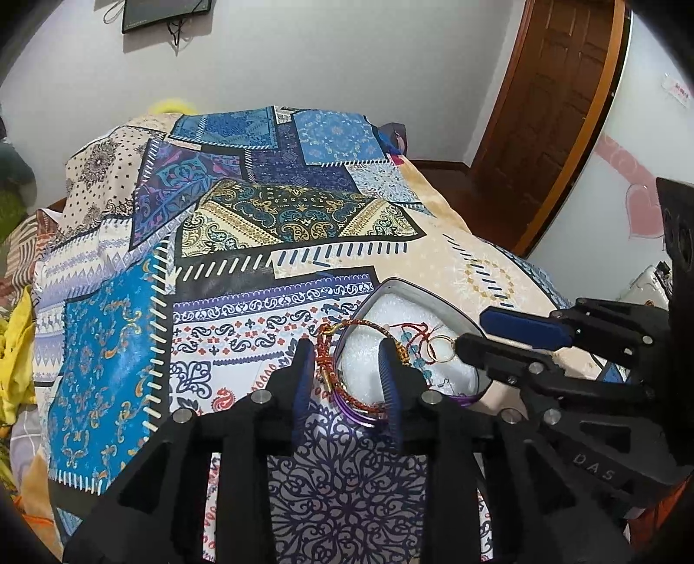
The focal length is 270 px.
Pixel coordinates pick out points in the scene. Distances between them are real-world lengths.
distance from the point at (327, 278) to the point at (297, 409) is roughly 5.5 in
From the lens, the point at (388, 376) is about 3.6 in away.
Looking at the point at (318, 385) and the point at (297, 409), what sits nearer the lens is the point at (297, 409).
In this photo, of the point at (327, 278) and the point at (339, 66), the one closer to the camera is the point at (327, 278).
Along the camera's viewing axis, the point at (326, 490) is 4.5 in out.
